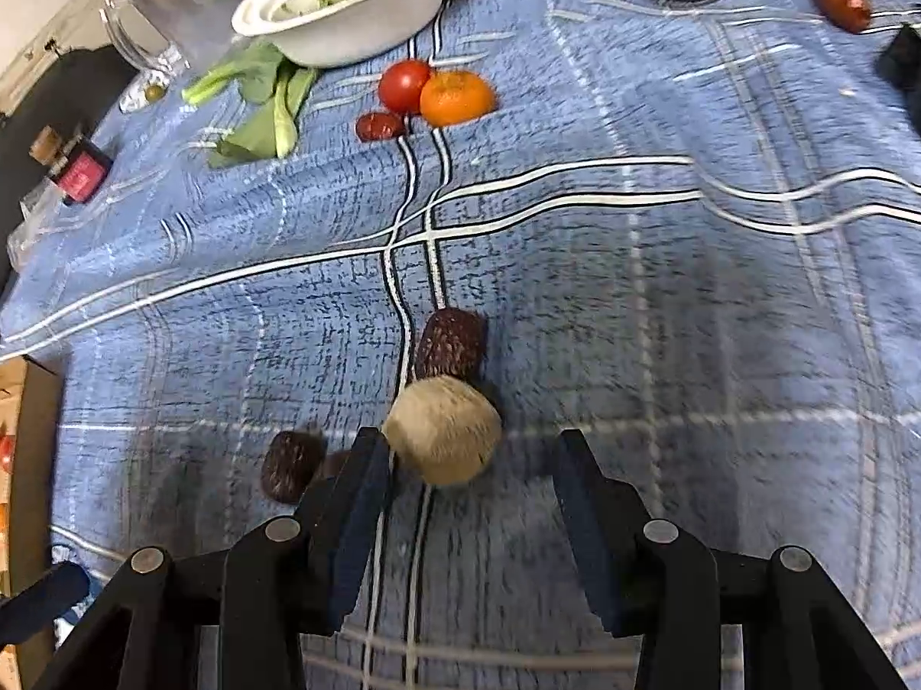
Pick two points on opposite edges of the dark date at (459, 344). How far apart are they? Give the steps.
Real size ≈ 2.2 cm
Edges: (416, 342), (487, 346)
Size in pixels = √((487 - 416)² + (346 - 342)²) = 71 px
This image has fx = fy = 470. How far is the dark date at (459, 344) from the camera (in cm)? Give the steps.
Distance from the camera = focal length · real size / size in pixels = 470 · 2.2 / 71 = 14.6 cm
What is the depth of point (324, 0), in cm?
24.4
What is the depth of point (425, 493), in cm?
13.8
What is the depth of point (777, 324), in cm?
11.8
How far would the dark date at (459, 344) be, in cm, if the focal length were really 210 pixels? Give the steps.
Distance from the camera = focal length · real size / size in pixels = 210 · 2.2 / 71 = 6.5 cm
